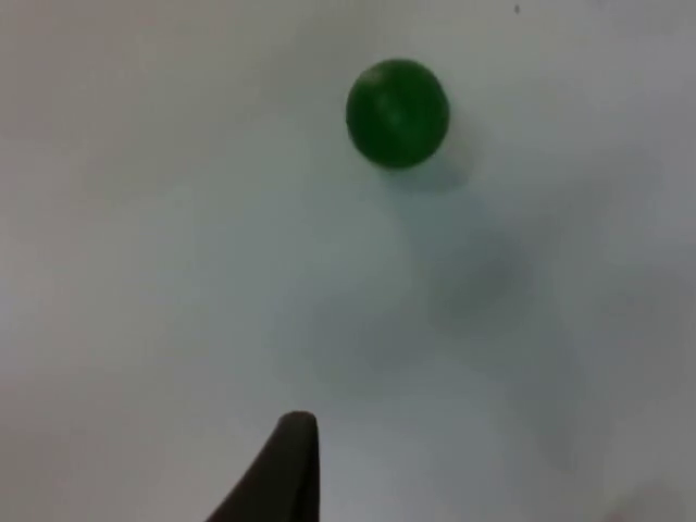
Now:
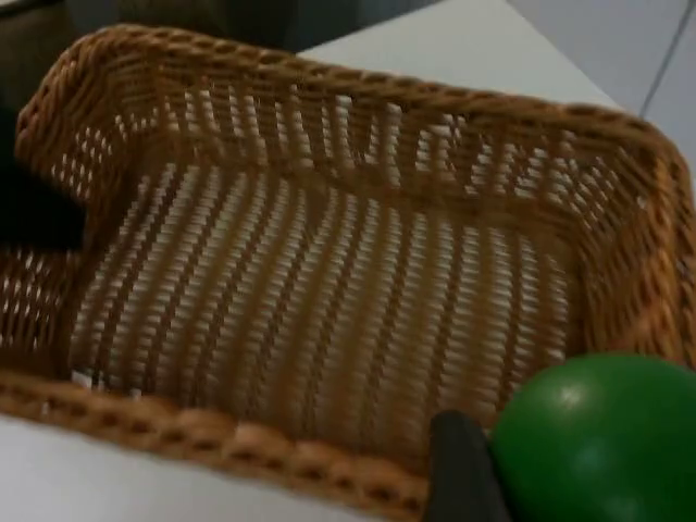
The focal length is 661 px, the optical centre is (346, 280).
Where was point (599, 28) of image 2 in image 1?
out of view
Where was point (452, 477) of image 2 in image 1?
on the gripper
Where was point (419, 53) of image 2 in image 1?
out of view
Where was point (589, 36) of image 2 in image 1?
out of view
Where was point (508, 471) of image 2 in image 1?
on the gripper
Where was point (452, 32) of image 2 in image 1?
out of view
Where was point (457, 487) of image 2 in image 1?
on the gripper
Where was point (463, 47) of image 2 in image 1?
out of view
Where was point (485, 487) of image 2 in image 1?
on the gripper
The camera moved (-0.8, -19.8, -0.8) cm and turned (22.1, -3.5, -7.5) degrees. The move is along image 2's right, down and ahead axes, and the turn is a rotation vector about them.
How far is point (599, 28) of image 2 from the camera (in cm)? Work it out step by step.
In image 1: out of view, so can't triangulate
Depth by eye ≈ 55.0 cm
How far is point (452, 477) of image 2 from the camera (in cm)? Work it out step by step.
In image 1: it moves with the camera, so can't triangulate
Depth by eye ≈ 8.8 cm
